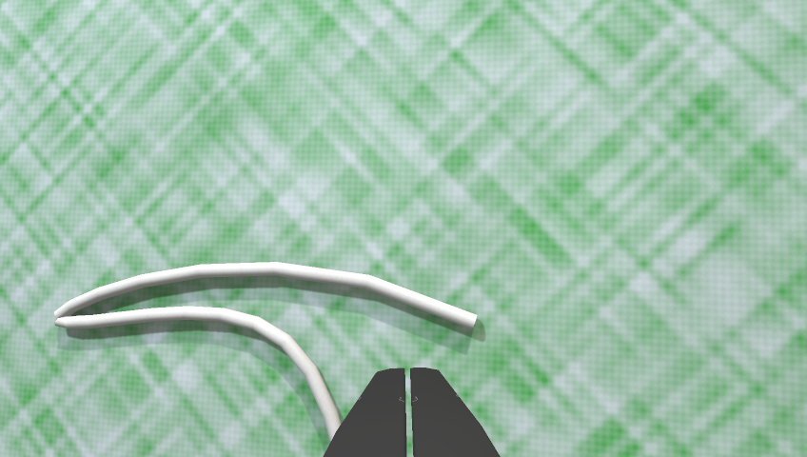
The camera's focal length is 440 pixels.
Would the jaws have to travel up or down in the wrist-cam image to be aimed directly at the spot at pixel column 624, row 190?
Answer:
up
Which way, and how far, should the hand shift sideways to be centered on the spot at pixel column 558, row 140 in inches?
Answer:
right by 1.6 inches
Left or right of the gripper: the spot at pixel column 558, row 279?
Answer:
right
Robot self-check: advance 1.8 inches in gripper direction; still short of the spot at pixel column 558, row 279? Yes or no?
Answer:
no
